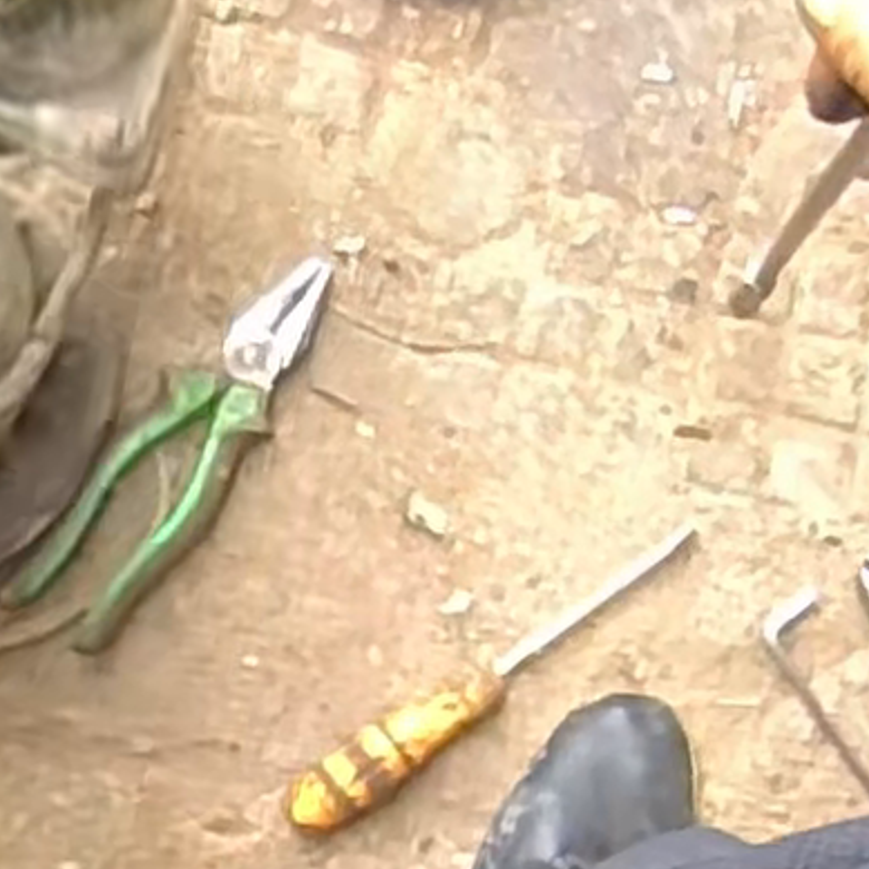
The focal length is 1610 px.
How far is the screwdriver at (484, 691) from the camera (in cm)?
72.1
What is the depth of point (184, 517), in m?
0.686
